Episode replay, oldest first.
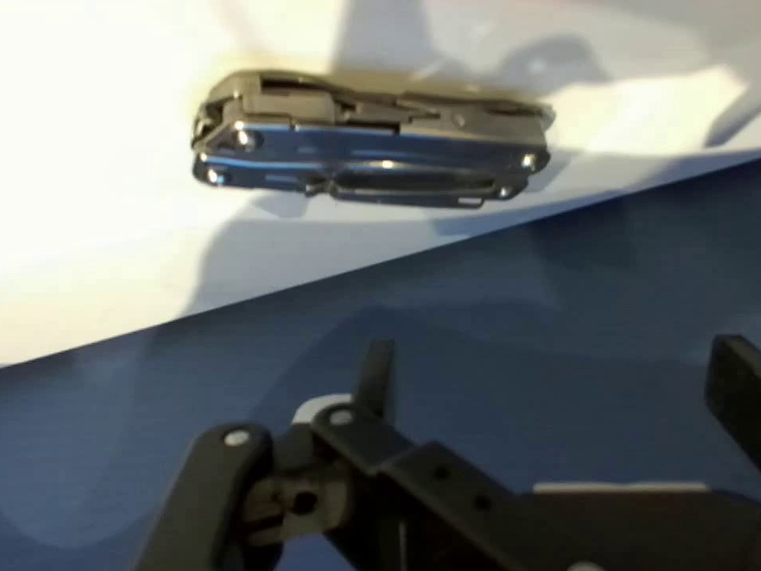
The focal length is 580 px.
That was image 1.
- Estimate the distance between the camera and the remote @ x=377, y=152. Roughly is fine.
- 16 cm
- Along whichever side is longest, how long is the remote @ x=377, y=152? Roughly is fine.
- 10 cm
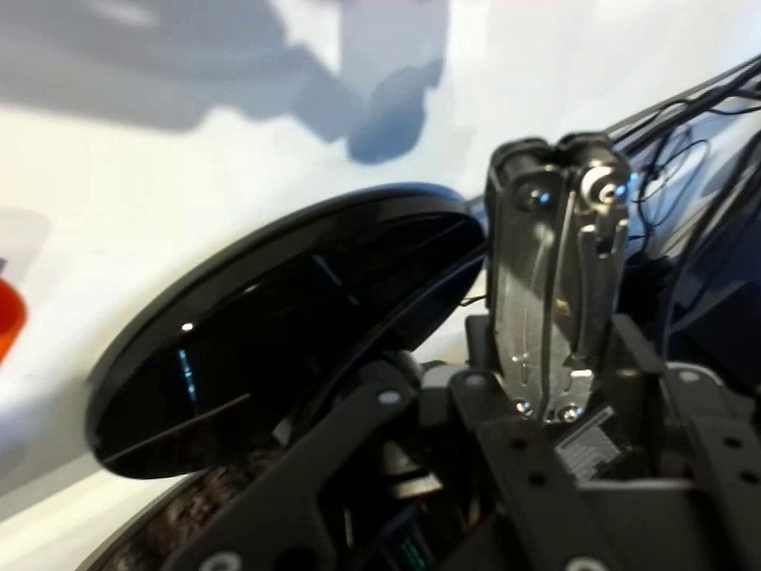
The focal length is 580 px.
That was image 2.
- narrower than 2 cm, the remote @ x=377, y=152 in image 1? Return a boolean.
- false
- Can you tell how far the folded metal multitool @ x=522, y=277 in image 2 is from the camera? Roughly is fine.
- 15 cm
